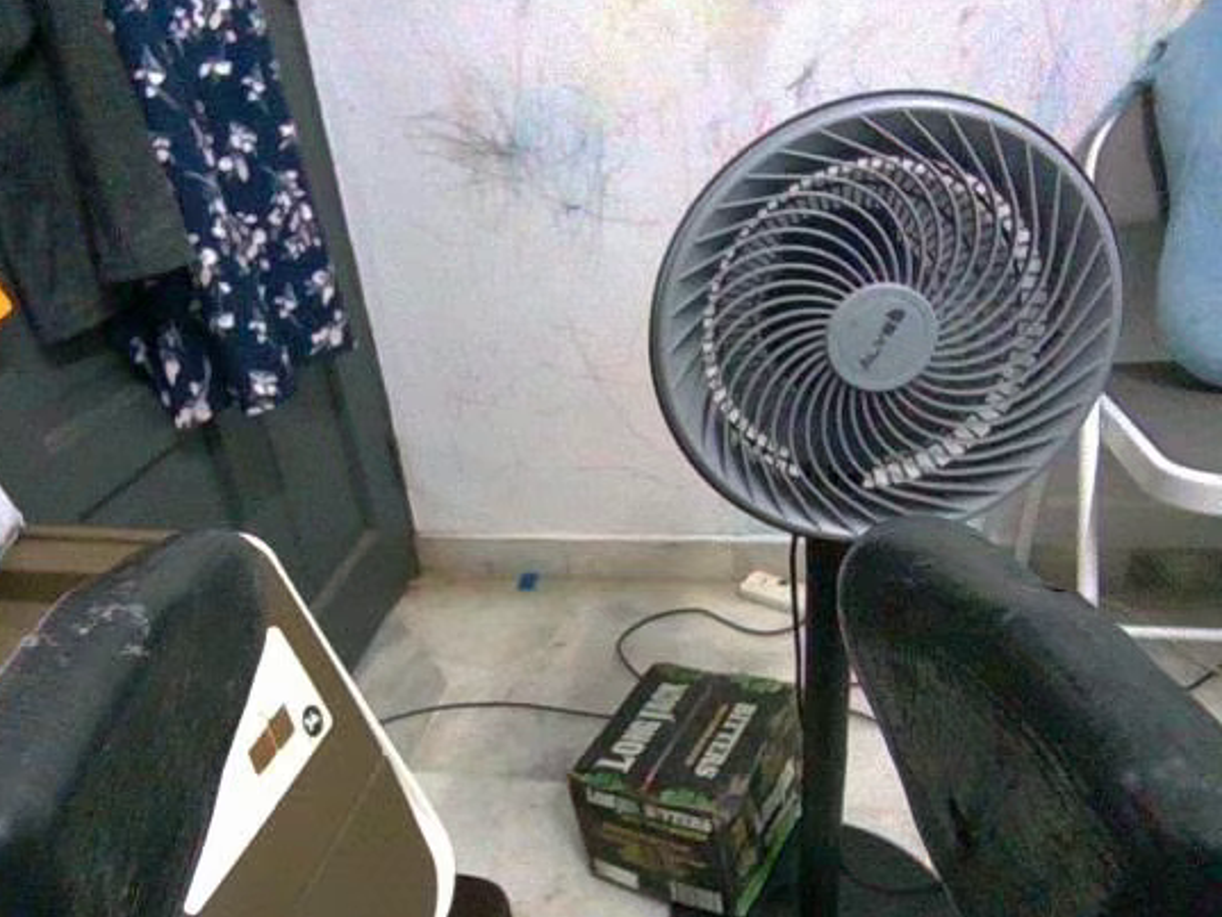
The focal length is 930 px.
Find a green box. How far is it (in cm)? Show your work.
Pixel: (688, 786)
Edge pixels: (656, 893), (718, 675)
Size in pixels = √((718 - 656)² + (893 - 675)²) = 227 px
Actual size ≈ 24.3 cm
Depth = focal length × actual size / size in pixels = 930 × 24.3 / 227 = 99.6 cm
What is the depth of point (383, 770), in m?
0.402
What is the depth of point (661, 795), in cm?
91.3
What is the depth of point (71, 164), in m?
0.811
